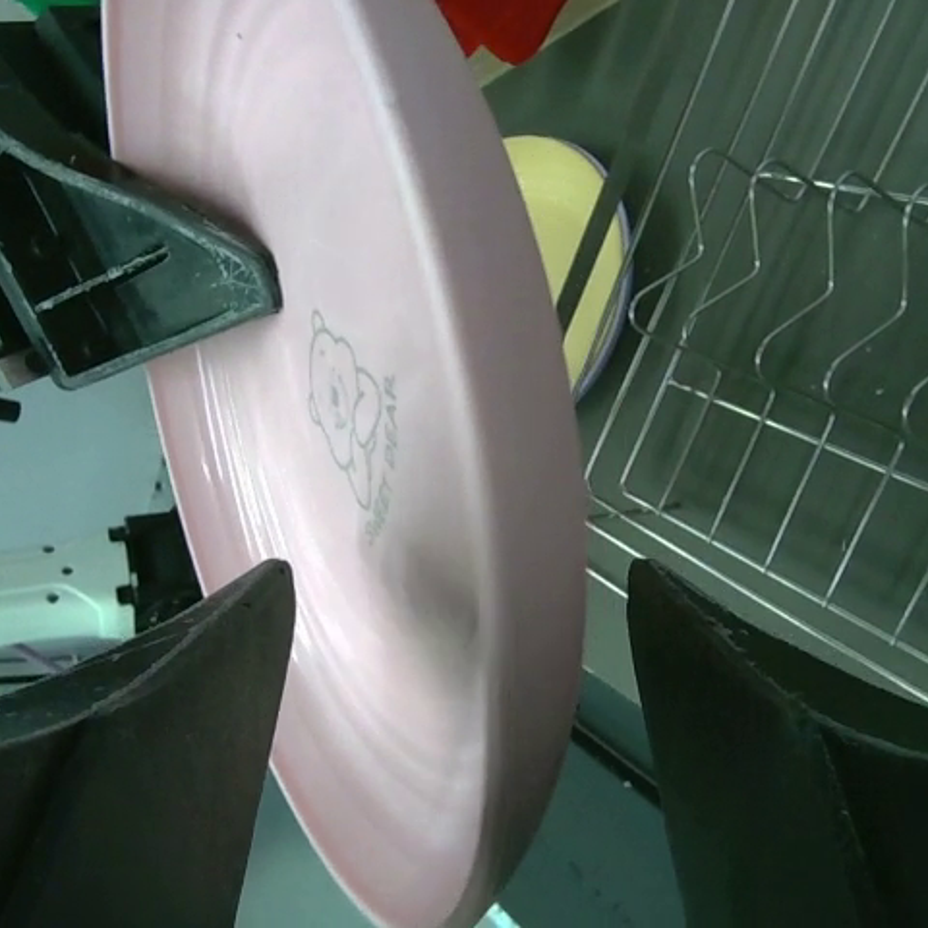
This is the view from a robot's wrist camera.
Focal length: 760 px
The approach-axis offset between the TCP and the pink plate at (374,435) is 2.6 centimetres.
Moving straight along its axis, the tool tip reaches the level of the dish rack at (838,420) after 16.4 centimetres.
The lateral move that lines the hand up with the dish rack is 17.2 centimetres to the right.
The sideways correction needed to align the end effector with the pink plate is 1.8 centimetres to the left.
